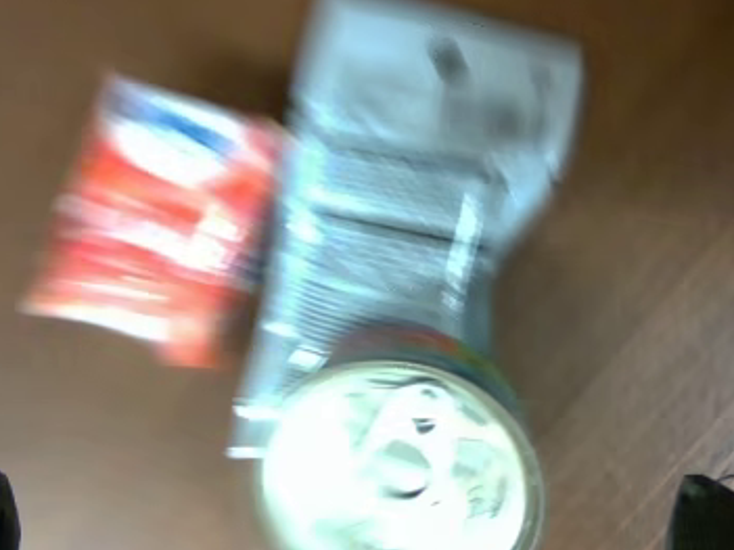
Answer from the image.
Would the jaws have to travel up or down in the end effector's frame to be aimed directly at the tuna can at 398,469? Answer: Down
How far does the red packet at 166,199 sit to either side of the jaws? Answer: Left by 0.051m
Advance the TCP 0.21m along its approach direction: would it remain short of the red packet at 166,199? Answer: Nope
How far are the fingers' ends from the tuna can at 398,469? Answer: 0.087m
